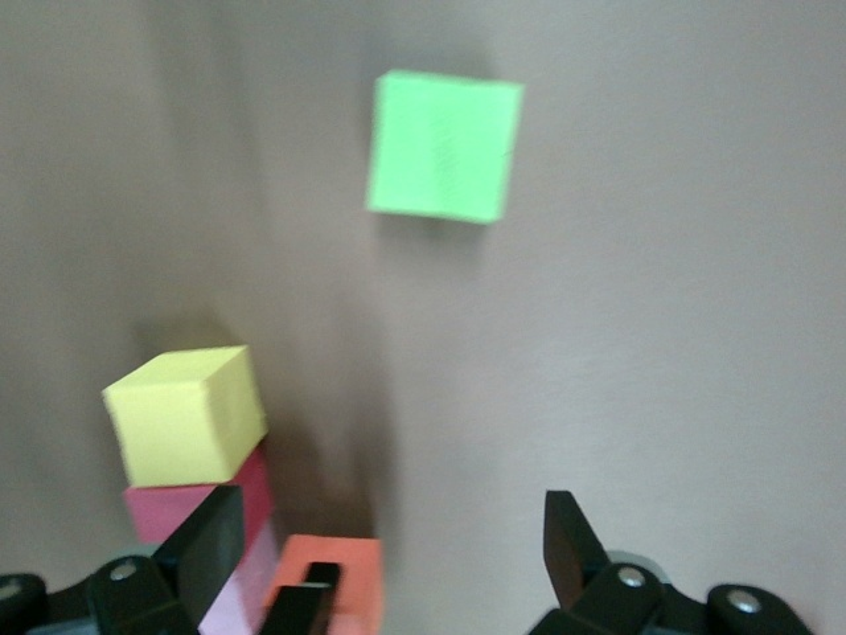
To close the gap between the green block at pixel column 444, row 131 and the pink block at pixel column 160, row 509 by moving only the green block at pixel column 444, row 131, which way should the arm slide it in the image, right or left? Left
If a grasp were aimed at the exact centre of this view, on which side of the yellow foam cube at pixel column 187, row 413 would the gripper close, right or left? Right
To hold on to the yellow foam cube at pixel column 187, row 413 with a single half-width crop, which side should I cut away, right or left? Right
Shove the pink block at pixel column 160, row 509 toward the green block at pixel column 444, row 131: does it go left or right in this picture? Right
